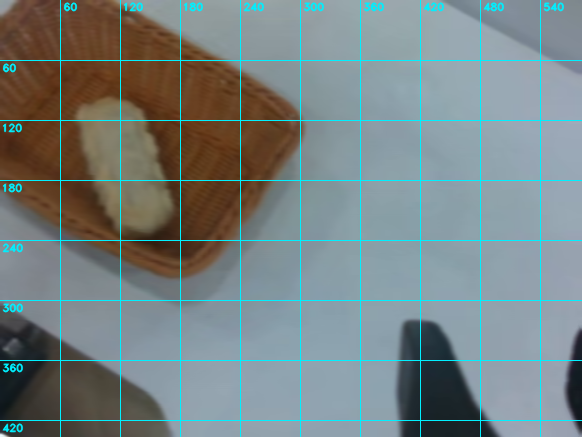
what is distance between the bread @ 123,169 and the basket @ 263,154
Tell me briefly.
A straight line from the bread @ 123,169 to the basket @ 263,154 would be 130 mm long.

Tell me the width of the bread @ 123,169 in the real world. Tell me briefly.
The bread @ 123,169 has a width of 60 mm.

